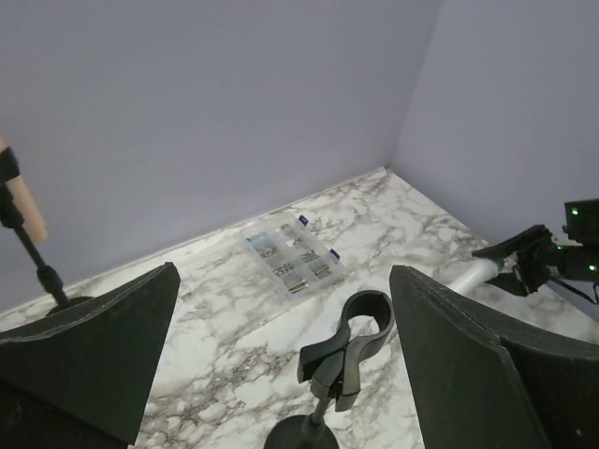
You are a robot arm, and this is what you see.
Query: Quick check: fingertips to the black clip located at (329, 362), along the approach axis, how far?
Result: 0.8 in.
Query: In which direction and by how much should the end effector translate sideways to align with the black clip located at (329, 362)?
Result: Right 1.1 in.
